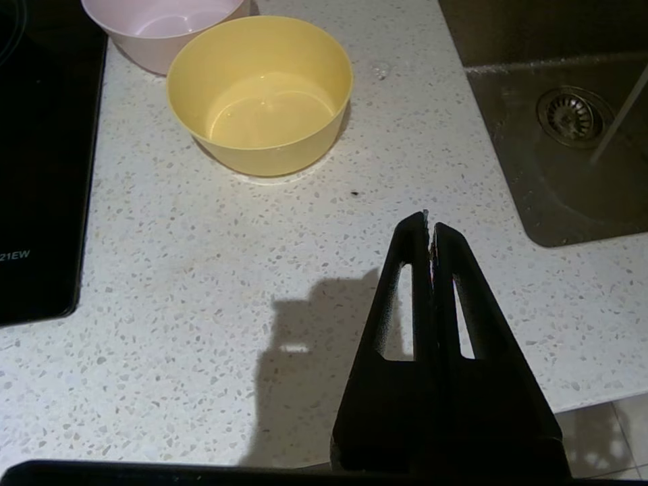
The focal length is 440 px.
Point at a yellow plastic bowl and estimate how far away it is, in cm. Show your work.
Pixel: (260, 94)
Edges: (206, 31), (327, 151)
Span in the image = sqrt((327 - 206)^2 + (151 - 31)^2) = 170 px
Actual span: about 12.1 cm
Distance = focal length * actual span / span in the image = 440 * 12.1 / 170 = 31.3 cm
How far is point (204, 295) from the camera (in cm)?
27.1
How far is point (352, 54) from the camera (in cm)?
37.1
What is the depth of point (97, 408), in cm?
24.0
